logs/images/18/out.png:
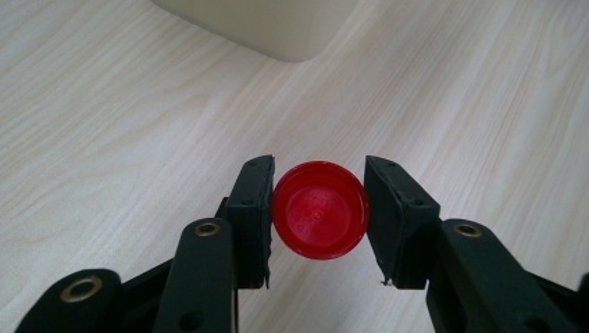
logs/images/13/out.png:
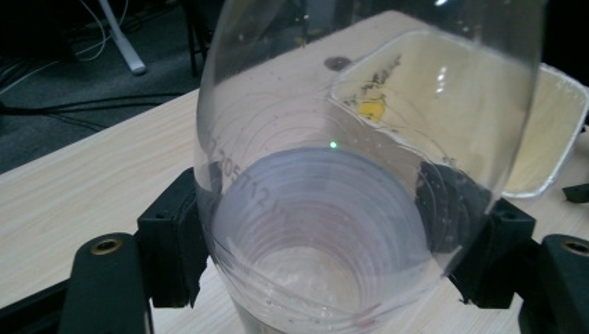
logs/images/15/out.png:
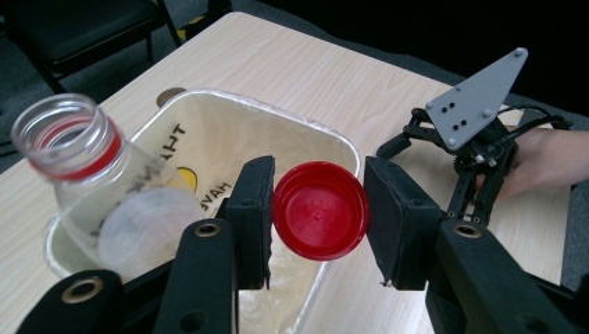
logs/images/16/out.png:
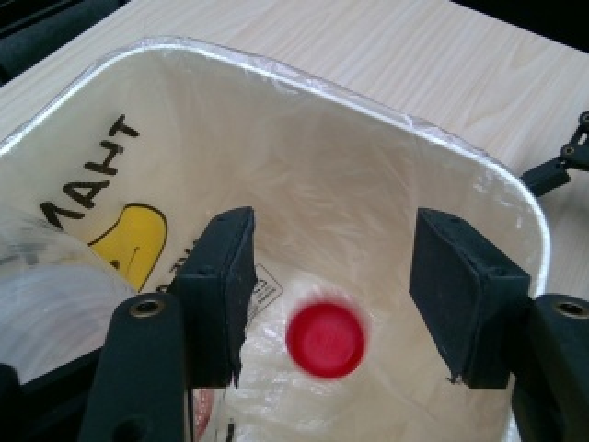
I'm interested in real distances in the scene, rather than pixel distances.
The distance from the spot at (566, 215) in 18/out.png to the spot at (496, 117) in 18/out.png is 6.9 centimeters.
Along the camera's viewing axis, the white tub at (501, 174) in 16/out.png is 11.5 centimeters out.
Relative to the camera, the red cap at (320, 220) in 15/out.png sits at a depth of 9.6 centimeters.
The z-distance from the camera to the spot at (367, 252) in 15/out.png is 32.0 centimeters.
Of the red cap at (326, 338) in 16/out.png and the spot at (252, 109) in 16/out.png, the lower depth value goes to the spot at (252, 109) in 16/out.png.
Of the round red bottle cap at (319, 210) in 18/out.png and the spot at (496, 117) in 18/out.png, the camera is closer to the round red bottle cap at (319, 210) in 18/out.png.
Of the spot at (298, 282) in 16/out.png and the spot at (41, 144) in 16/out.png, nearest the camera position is the spot at (41, 144) in 16/out.png.
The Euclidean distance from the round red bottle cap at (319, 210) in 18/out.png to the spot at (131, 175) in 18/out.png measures 11.6 centimeters.
